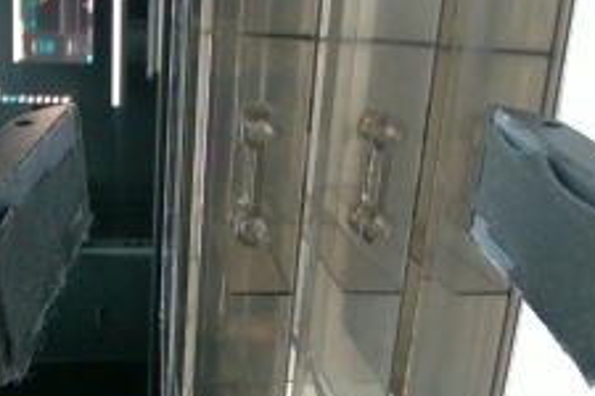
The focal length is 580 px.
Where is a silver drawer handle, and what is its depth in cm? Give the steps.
Location: (379, 128)
Endpoints: (367, 241), (382, 115)
Apparent size = √((382 − 367)² + (241 − 115)²) = 127 px
True size ≈ 3.6 cm
Distance = focal length × true size / apparent size = 580 × 3.6 / 127 = 16.4 cm
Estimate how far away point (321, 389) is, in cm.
17.4
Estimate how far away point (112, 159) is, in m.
1.539
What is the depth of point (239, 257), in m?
0.161
